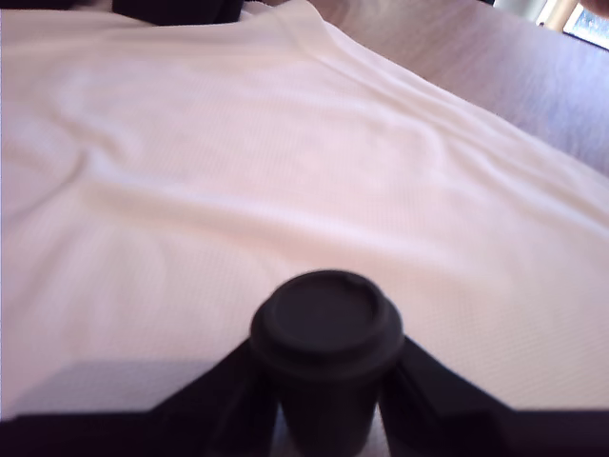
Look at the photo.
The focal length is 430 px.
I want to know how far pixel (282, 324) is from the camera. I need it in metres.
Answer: 0.086 metres.
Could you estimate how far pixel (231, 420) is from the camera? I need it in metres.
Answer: 0.081 metres.
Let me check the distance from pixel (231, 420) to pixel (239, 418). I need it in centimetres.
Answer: 0.5 centimetres.
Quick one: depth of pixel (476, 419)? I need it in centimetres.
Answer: 6.0 centimetres.
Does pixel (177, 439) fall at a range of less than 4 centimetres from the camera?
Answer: No.
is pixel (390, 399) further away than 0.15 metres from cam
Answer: No.
